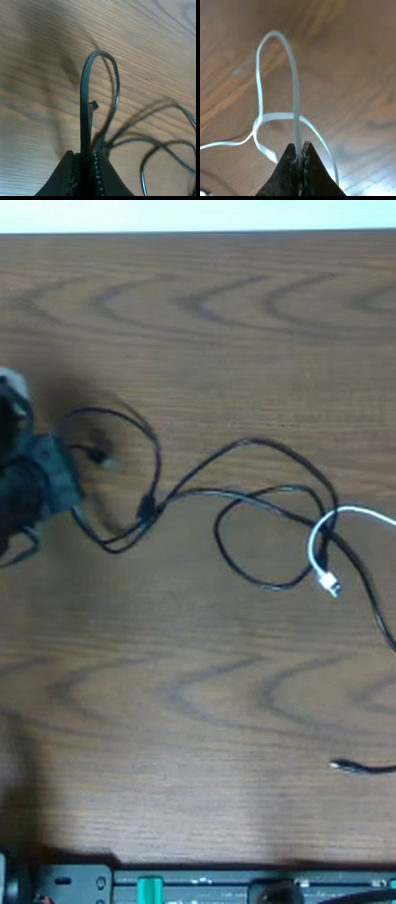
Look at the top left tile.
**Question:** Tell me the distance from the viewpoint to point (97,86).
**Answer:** 9.2 inches

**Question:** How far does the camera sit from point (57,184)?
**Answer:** 2.4 inches

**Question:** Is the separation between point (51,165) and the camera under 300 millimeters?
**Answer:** yes

